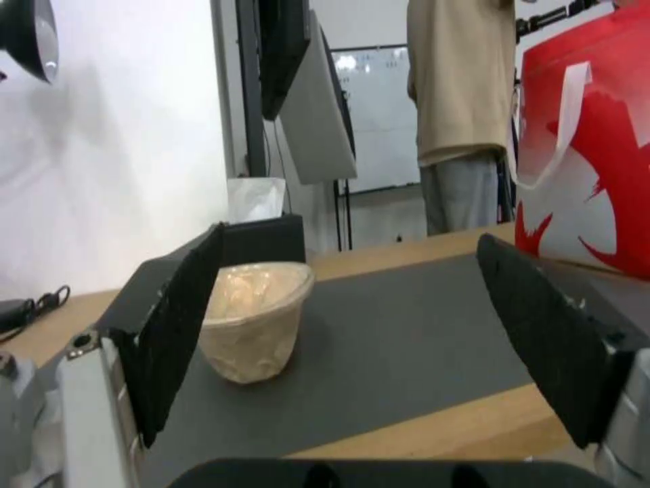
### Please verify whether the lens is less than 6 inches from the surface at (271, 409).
No.

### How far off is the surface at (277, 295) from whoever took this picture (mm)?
431 millimetres.

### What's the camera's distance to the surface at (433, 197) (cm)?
141.9 centimetres.

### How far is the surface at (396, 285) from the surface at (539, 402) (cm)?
31.8 centimetres.

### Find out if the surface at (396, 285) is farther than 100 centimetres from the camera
No.

